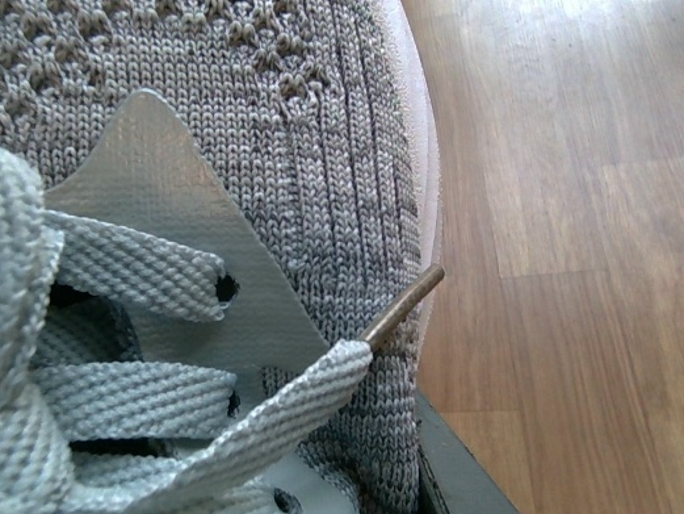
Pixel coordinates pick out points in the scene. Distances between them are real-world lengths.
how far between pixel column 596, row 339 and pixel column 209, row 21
I'd say 50.9 cm.
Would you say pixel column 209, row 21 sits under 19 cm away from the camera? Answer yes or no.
Yes.
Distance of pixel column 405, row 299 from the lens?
7.8 cm from the camera.
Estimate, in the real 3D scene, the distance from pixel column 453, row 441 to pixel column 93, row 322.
Somewhere around 5.5 cm.
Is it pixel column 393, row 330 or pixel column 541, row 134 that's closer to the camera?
That would be pixel column 393, row 330.
